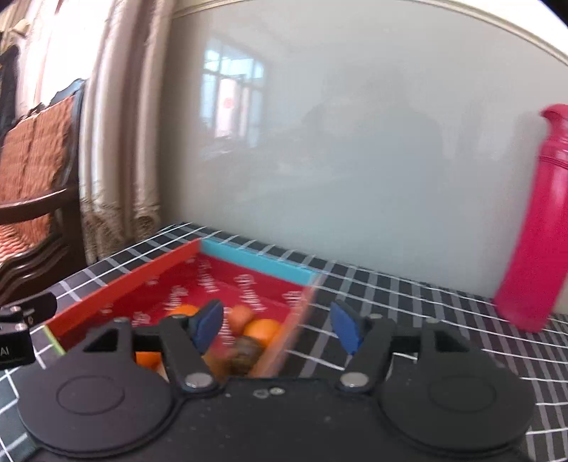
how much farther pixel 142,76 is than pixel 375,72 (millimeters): 75
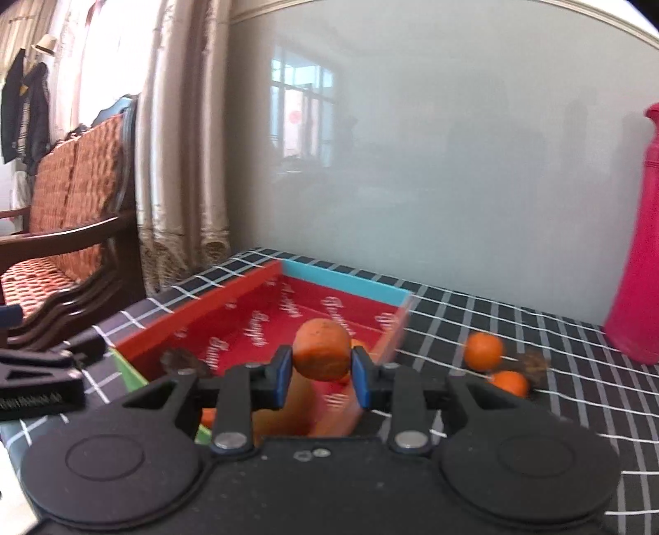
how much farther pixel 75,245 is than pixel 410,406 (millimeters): 422
